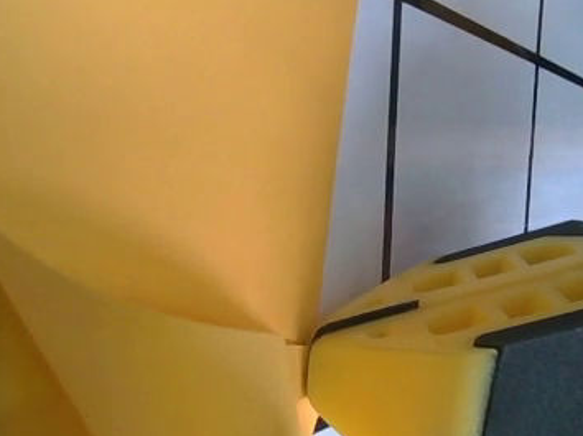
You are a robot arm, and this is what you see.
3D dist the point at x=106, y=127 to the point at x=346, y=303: 2.9in
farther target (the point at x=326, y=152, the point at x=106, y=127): The point at x=326, y=152
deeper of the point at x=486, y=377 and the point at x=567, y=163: The point at x=567, y=163
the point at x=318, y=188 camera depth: 5.4in
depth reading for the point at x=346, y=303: 5.9in
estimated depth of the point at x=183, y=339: 4.2in
